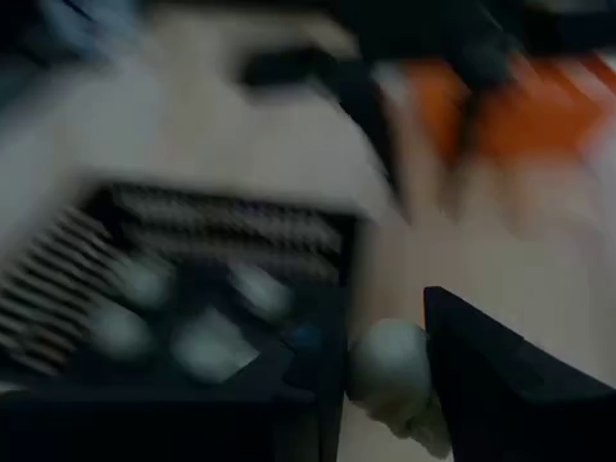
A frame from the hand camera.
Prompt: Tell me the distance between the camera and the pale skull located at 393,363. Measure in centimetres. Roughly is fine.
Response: 9 centimeters.

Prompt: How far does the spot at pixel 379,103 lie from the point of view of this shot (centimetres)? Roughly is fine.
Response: 21 centimeters.

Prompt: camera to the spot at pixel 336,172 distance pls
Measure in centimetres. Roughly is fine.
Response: 31 centimeters.

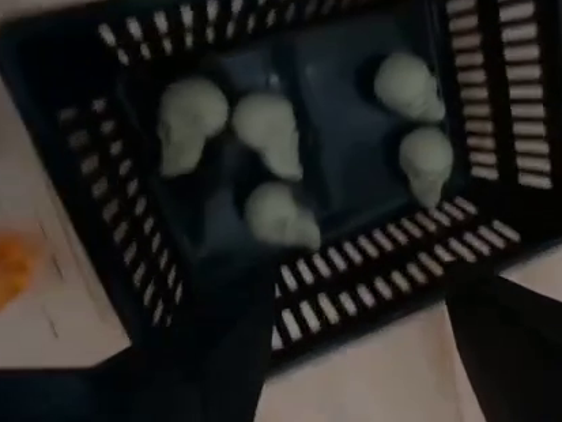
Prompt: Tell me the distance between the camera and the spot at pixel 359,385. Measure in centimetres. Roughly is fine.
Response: 21 centimeters.

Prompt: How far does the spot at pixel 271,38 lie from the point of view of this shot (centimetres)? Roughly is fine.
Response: 16 centimeters.

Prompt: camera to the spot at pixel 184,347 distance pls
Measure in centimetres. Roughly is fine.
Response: 6 centimeters.

